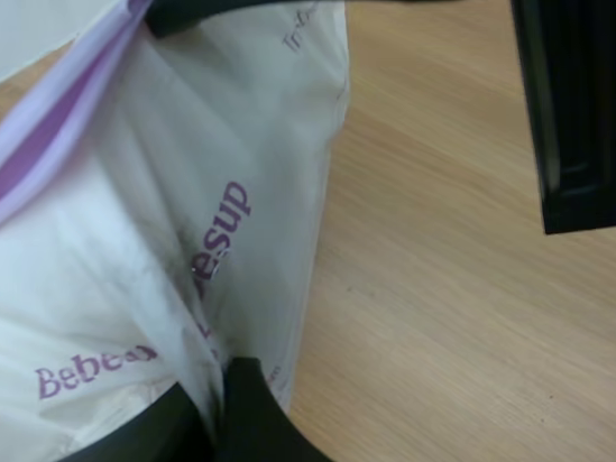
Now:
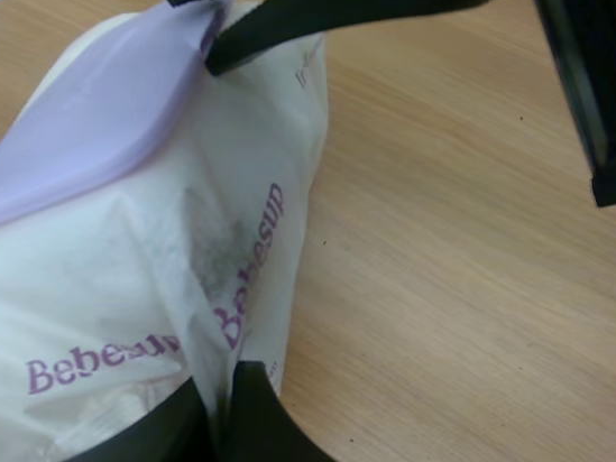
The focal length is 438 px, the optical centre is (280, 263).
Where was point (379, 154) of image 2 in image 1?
[403, 203]
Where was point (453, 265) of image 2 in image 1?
[475, 314]
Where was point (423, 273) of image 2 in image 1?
[445, 321]
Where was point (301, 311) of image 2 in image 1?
[326, 356]
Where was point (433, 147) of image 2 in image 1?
[455, 198]
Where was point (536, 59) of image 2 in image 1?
hidden
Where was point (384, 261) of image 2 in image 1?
[407, 309]
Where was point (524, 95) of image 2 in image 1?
hidden
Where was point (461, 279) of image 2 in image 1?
[483, 329]
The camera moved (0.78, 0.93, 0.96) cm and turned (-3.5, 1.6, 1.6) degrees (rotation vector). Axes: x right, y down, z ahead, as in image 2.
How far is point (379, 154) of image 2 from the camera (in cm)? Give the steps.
Match in image 1: (403, 203)
Lens distortion: small
With the camera's turn undone = (403, 203) rotated by (3.5, -1.6, -1.6) degrees = (389, 173)
Parallax in y = 173 − 154 = 19 px
Pixels from centre = 173 − 263 = -90 px
Depth = (focal length × move down − pixels from centre × move ahead) ÷ parallax = (438 × 0.93 − (-90) × 0.96) ÷ 19 = (407.34 − (-86.4)) ÷ 19 = 493.74 ÷ 19 = 26.0 cm
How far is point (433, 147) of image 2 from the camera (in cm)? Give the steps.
Match in image 1: (455, 198)
Lens distortion: small
With the camera's turn undone = (455, 198) rotated by (3.5, -1.6, -1.6) degrees = (441, 166)
Parallax in y = 166 − 147 = 19 px
Pixels from centre = 166 − 263 = -97 px
Depth = (focal length × move down − pixels from centre × move ahead) ÷ parallax = (438 × 0.93 − (-97) × 0.96) ÷ 19 = (407.34 − (-93.12)) ÷ 19 = 500.46 ÷ 19 = 26.3 cm
